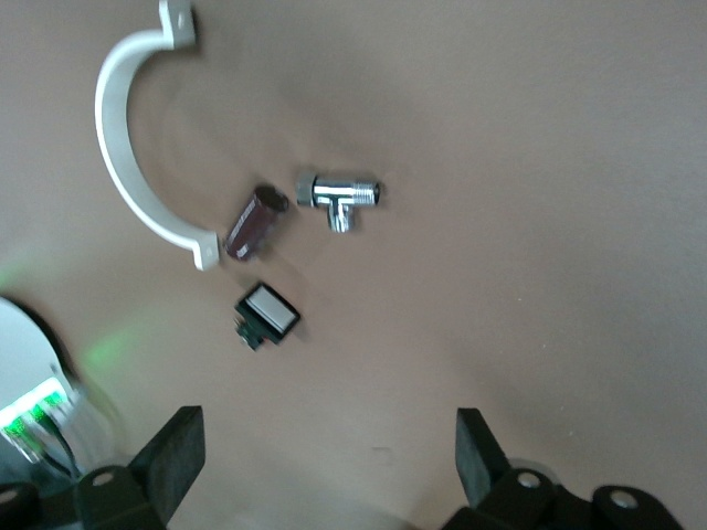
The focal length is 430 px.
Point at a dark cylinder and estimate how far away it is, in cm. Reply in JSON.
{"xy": [257, 222], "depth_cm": 32.4}
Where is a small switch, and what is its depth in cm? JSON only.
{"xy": [266, 314], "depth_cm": 36.3}
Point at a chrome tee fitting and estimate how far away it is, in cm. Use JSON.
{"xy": [338, 197], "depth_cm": 30.1}
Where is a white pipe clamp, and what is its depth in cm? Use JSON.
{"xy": [126, 167], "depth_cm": 36.5}
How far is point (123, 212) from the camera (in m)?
0.40
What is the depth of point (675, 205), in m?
0.25
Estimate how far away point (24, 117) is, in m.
0.39
